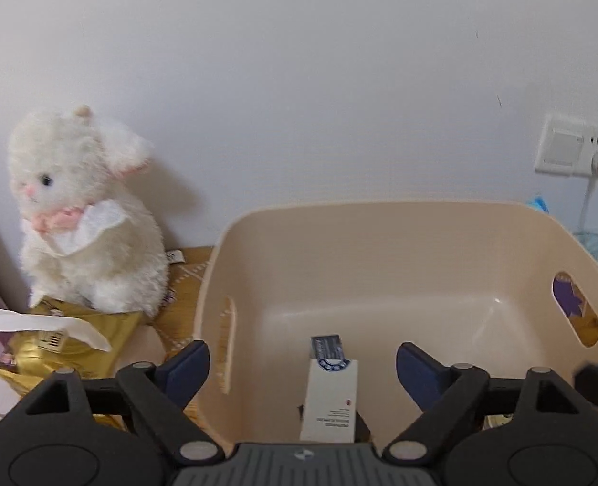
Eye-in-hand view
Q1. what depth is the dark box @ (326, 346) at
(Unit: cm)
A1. 28.9 centimetres.

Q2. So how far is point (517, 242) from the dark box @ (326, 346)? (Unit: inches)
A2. 8.3 inches.

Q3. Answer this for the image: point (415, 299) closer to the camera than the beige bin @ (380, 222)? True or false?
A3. False.

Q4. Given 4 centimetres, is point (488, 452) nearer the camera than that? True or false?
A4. False.

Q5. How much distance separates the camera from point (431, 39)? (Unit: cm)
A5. 32.0 centimetres.

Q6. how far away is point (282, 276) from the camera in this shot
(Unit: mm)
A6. 323 millimetres.

